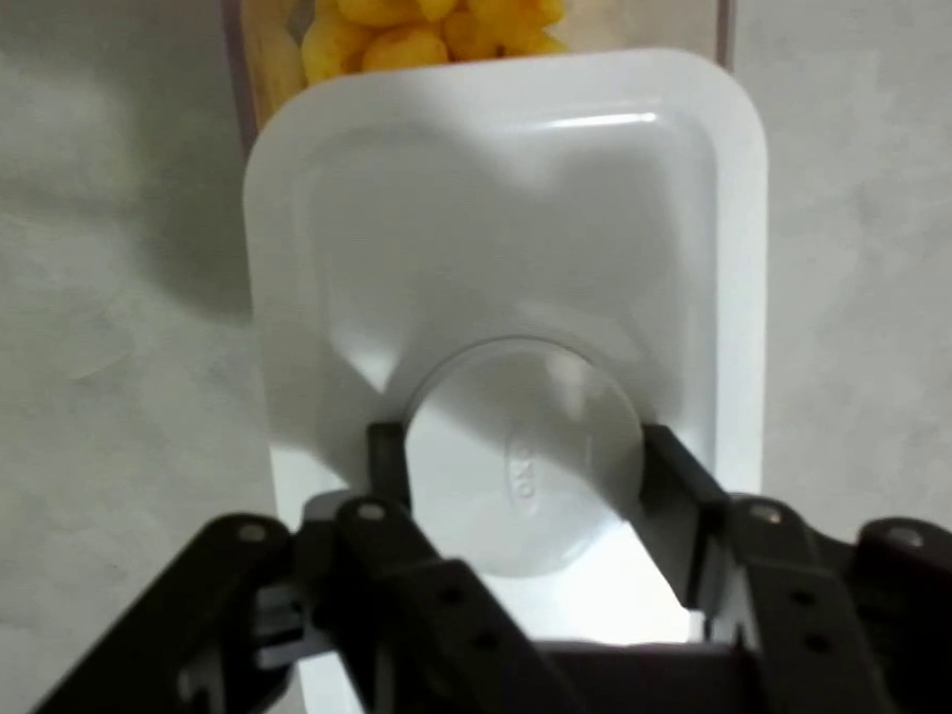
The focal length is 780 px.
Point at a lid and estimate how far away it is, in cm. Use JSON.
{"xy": [507, 209], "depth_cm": 15.5}
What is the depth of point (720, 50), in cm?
29.5
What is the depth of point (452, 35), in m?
0.249
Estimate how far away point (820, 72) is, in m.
0.297
